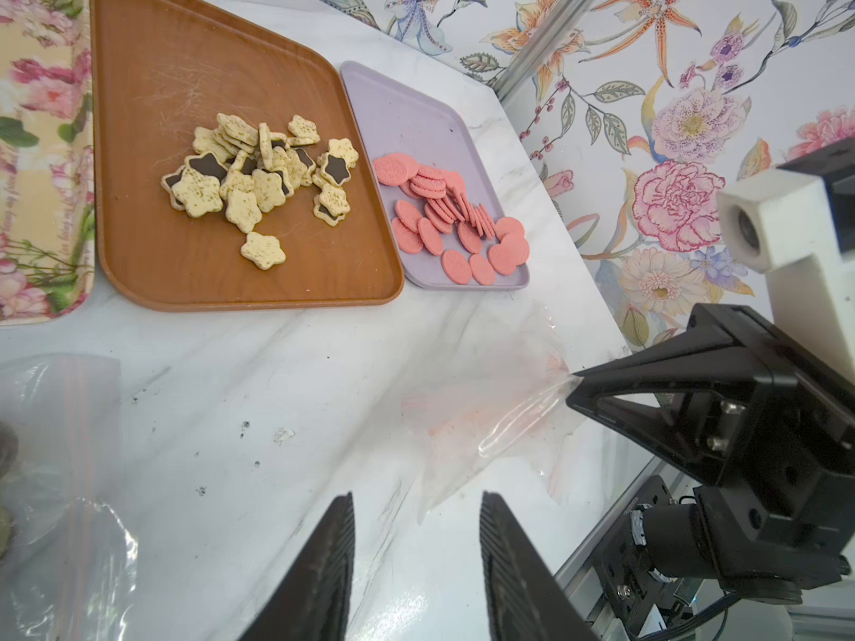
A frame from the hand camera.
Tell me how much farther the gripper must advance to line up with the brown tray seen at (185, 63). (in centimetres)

The brown tray seen at (185, 63): 30.9 centimetres.

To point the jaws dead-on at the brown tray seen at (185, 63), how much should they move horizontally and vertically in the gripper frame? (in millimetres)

The gripper should go 205 millimetres to the left and 128 millimetres up.

